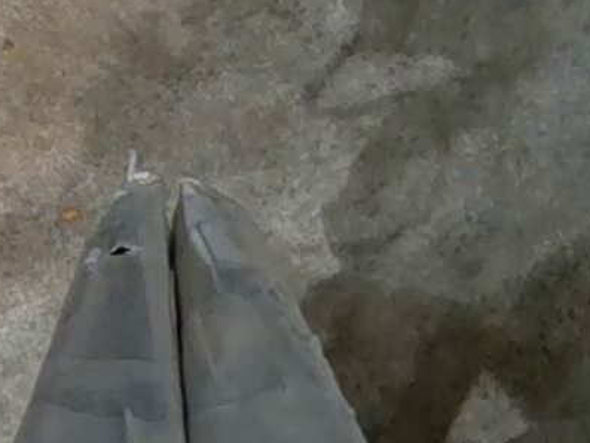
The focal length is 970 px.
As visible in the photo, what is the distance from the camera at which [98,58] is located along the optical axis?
0.480 metres

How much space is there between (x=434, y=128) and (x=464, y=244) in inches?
2.51

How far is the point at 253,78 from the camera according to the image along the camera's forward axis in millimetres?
499

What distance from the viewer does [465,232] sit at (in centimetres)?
53.6

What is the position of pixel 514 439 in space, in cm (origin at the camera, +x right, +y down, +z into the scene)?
(11.6, 12.1, 56.3)

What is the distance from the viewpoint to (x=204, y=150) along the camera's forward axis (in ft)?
1.639

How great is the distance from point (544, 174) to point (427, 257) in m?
0.073

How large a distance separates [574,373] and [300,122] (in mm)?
205

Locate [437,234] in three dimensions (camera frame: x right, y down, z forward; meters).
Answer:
(0.070, 0.008, 0.533)

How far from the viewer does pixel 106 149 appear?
489 millimetres

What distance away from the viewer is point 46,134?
48.0 cm

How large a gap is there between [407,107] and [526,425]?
189mm

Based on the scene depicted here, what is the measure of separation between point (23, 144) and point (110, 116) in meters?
0.047

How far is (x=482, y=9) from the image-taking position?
518 mm

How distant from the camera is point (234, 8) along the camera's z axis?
49.1 centimetres

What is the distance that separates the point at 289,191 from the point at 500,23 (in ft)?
0.437

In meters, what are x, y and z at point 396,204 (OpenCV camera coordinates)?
(0.049, -0.008, 0.526)

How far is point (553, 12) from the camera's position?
0.526 metres
